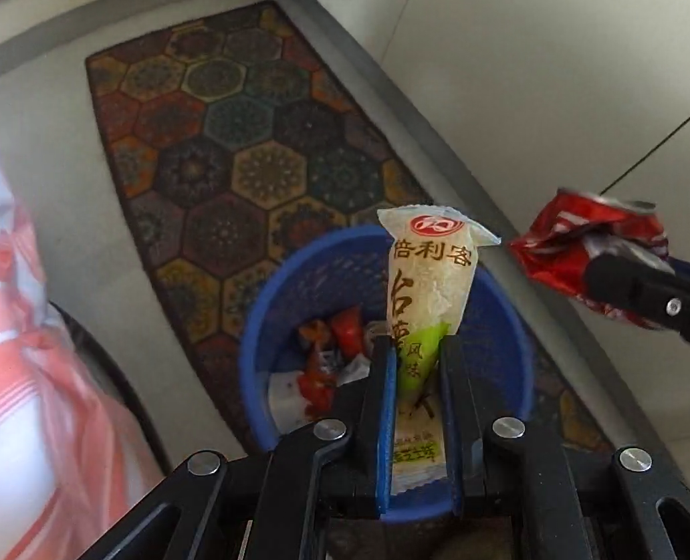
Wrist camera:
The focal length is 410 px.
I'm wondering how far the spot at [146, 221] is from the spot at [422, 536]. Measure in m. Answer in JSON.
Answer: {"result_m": 0.582}
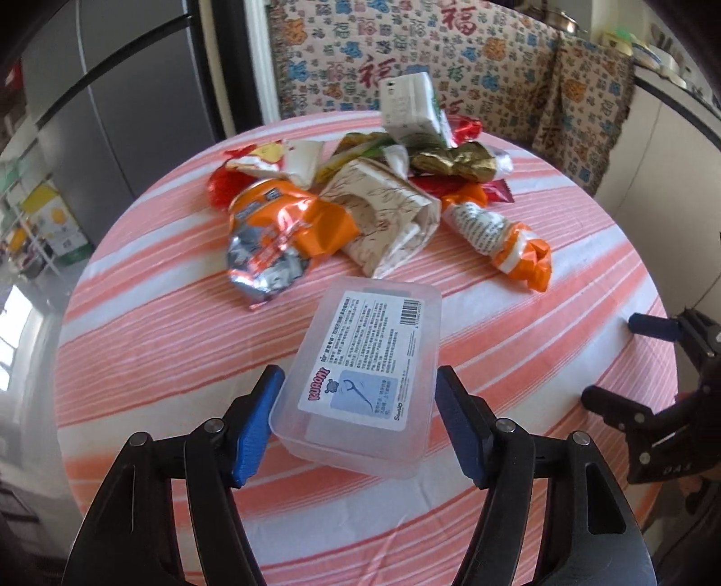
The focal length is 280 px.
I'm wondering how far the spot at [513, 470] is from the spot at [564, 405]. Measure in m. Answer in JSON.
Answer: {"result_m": 0.107}
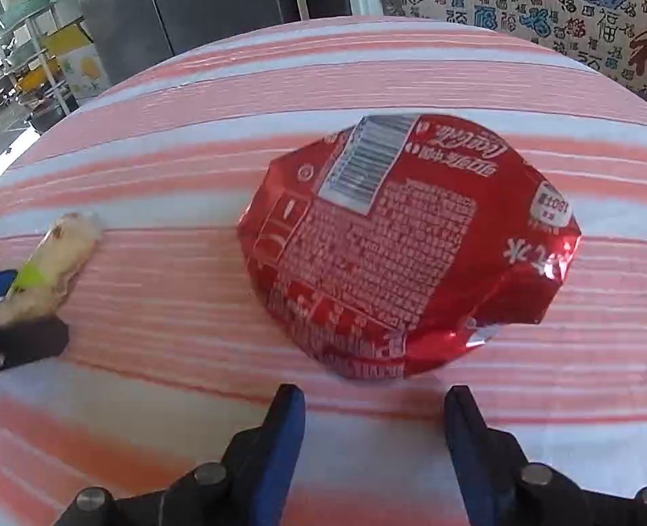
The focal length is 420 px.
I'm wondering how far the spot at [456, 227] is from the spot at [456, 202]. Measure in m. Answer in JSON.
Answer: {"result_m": 0.008}
